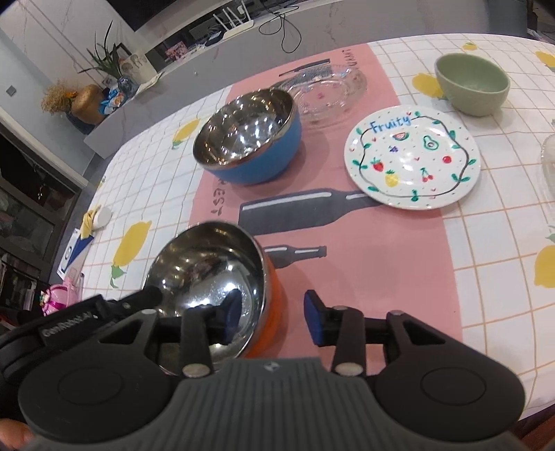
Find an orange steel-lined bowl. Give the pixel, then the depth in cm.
(208, 274), 20 cm
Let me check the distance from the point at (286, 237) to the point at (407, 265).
12 cm
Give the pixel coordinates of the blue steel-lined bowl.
(250, 139)
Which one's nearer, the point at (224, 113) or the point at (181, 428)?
the point at (181, 428)
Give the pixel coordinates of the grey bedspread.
no grey bedspread in this image
